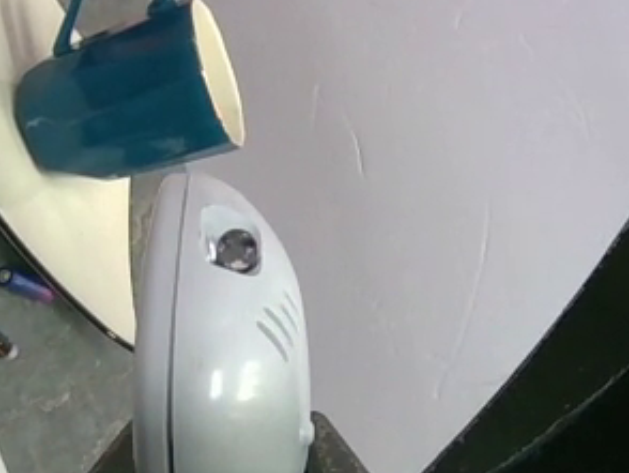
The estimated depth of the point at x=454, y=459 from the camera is 0.152 meters.
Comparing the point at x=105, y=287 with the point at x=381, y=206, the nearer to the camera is the point at x=105, y=287.
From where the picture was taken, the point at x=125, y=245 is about 0.558 meters away.
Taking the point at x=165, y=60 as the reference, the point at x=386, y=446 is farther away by 0.376 meters.
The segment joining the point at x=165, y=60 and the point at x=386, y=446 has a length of 0.499 meters.
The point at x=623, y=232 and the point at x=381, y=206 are 0.681 meters apart.
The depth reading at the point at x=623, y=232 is 0.156 meters.
